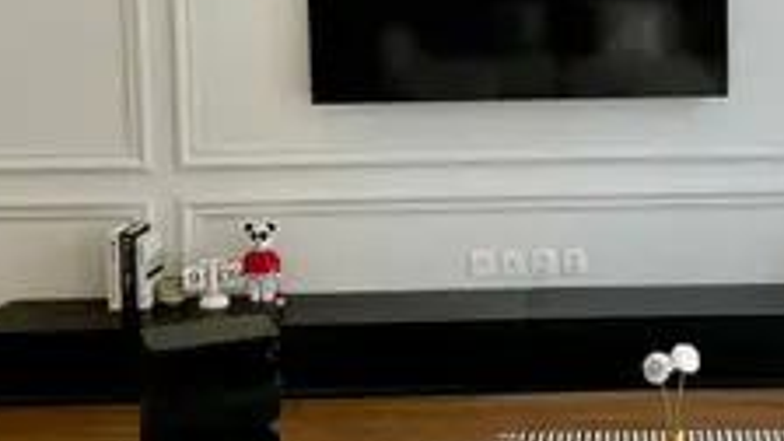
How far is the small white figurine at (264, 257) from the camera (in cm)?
512.5
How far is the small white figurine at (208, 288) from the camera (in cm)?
514.1
